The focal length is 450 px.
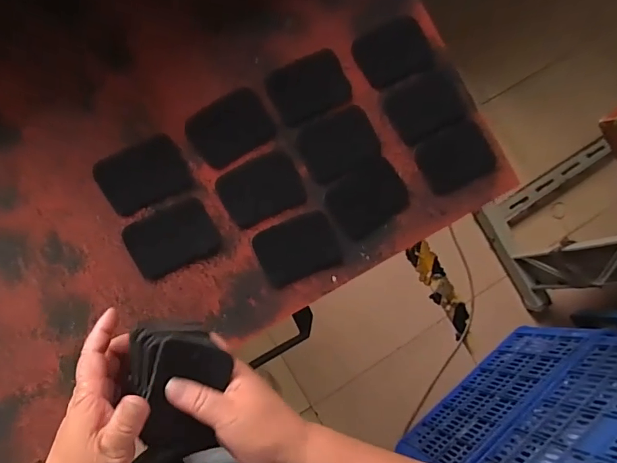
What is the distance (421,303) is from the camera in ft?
4.496

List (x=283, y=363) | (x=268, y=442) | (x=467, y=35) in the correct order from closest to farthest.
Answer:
(x=268, y=442) → (x=283, y=363) → (x=467, y=35)

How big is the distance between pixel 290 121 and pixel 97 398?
1.119ft

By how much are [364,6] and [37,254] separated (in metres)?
0.443

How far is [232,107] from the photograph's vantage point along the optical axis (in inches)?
19.46

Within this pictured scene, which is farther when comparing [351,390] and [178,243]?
[351,390]

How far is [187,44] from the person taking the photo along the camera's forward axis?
492 millimetres

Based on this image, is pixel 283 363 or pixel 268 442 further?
pixel 283 363

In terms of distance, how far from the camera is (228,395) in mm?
331

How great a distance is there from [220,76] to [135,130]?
0.361 feet

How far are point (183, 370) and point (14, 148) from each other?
0.297 m

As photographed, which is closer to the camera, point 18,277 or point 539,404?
point 18,277

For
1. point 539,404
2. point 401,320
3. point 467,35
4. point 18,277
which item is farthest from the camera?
point 467,35

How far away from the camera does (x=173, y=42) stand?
486 mm

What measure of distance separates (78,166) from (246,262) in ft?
0.649

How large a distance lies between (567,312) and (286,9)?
1.349 m

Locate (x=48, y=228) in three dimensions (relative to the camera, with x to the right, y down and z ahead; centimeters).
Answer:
(-26.3, -0.3, 42.7)

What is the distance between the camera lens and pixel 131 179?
1.483ft

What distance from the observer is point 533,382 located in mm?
1132

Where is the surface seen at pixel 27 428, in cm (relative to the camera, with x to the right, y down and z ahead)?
(-26.9, 18.8, 38.4)

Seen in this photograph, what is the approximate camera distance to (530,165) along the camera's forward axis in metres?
1.539

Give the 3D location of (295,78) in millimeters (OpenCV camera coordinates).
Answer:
(-18, -166, 513)

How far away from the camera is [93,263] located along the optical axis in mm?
432
